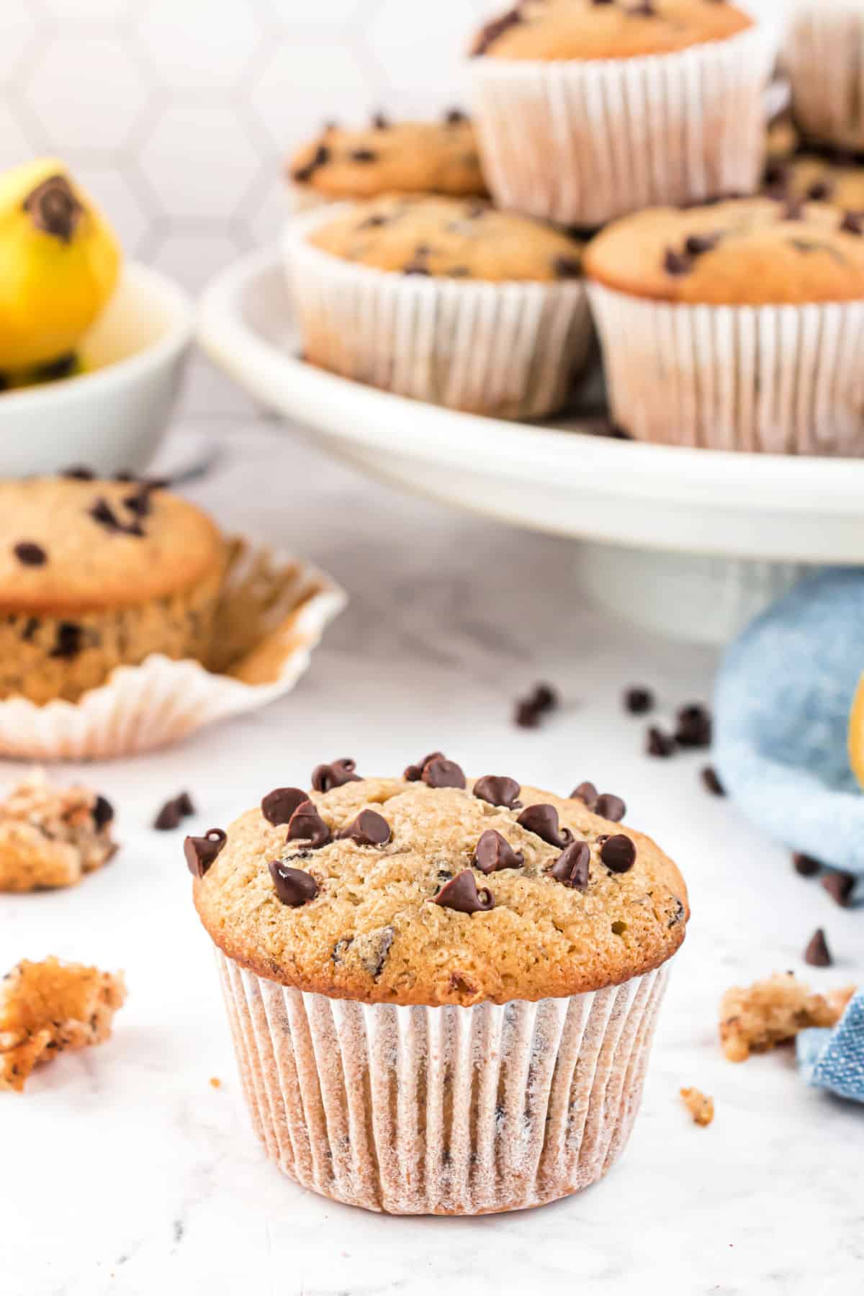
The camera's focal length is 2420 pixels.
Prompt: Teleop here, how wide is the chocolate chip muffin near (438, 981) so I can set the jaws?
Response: 7 cm.

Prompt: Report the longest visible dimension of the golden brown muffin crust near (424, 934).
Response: 7 cm.

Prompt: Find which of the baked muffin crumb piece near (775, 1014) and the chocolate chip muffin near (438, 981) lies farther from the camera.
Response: The baked muffin crumb piece.

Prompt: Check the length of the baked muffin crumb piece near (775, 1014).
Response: 2 cm.

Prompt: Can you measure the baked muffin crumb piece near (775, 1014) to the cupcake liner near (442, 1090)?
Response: 7 cm.

